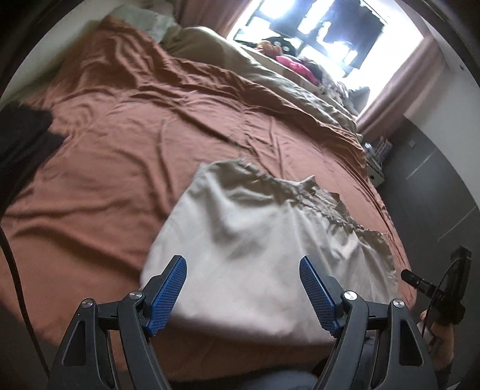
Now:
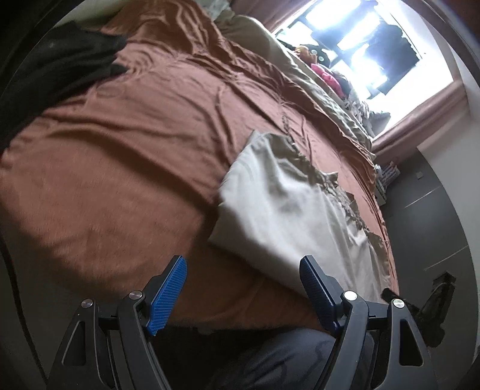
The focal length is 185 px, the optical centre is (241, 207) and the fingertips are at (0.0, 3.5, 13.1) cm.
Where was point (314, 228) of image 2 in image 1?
[278, 264]
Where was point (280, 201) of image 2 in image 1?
[230, 247]
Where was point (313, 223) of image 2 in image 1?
[278, 257]
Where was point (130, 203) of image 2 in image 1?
[82, 289]
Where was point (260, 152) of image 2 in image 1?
[200, 195]
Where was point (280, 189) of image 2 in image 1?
[227, 233]
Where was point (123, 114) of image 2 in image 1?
[64, 196]
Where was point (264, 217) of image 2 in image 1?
[200, 280]
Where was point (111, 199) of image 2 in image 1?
[68, 288]
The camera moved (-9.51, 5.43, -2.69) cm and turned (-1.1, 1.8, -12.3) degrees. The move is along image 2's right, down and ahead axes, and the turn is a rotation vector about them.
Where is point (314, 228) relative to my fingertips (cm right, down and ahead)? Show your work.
Same point in image 1: (278, 264)
Lens distortion: small
With the camera's turn undone = (278, 264) rotated by (1.1, -1.8, 12.3) degrees = (259, 266)
Disparity in x = 259 - 314 = -55 px
Pixels from centre = 259 - 241 = 18 px
Depth = (focal length * move right - pixels from centre * move ahead) / disparity = (185 * (-9.51) - 18 * (-2.69)) / (-55) = (-1759.35 - (-48.42)) / (-55) = -1710.93 / (-55) = 31.1 cm
Right of the camera ~ 13.0 cm
Down from the camera ~ 3.7 cm
From the fingertips = (right, down, depth) - fingertips = (13.0, 3.7, 31.1) - (0.0, 3.5, 13.1) = (13.0, 0.2, 18.0) cm
Would closing now pinch that exact spot? no
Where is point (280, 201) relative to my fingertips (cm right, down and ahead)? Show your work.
Same point in image 1: (230, 247)
Lens distortion: small
With the camera's turn undone = (230, 247) rotated by (1.1, -1.8, 12.3) degrees = (216, 240)
Disparity in x = 216 - 280 = -64 px
Pixels from centre = 216 - 241 = -25 px
Depth = (focal length * move right - pixels from centre * move ahead) / disparity = (185 * (-9.51) - (-25) * (-2.69)) / (-64) = (-1759.35 - 67.25) / (-64) = -1826.6 / (-64) = 28.5 cm
Right of the camera = (x - centre x) * depth / focal length = (280 - 241) * 28.5 / 185 = 6.0 cm
Down from the camera = (y - centre y) * depth / focal length = (201 - 207) * 28.5 / 185 = -0.9 cm
From the fingertips = (right, down, depth) - fingertips = (6.0, -0.9, 28.5) - (0.0, 3.5, 13.1) = (6.0, -4.4, 15.4) cm
Would closing now pinch that exact spot? no
